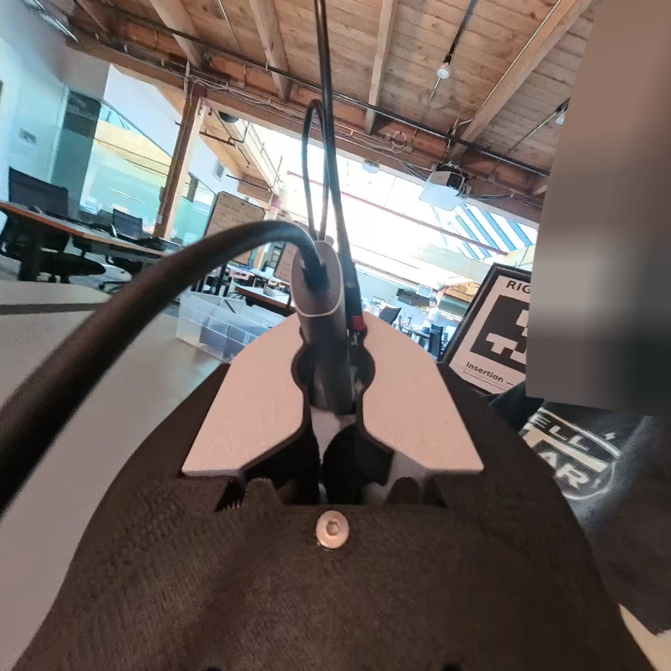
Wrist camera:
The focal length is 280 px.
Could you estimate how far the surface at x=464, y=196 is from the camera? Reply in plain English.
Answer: The camera is 3.49 metres from the surface at x=464, y=196.
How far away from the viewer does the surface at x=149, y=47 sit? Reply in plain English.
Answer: Somewhere near 3.96 metres.
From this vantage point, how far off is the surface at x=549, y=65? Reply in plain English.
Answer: The depth is 2.49 metres.
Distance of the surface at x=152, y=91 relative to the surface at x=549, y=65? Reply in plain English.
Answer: Roughly 5.69 metres in a straight line.
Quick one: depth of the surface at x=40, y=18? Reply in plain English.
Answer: That's 3.56 metres.
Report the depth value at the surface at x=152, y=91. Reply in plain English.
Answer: About 4.71 metres.
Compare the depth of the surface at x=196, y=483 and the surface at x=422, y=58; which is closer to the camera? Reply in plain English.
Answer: I'd say the surface at x=196, y=483.
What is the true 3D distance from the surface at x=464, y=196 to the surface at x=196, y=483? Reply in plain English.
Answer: My estimate is 4.18 metres.
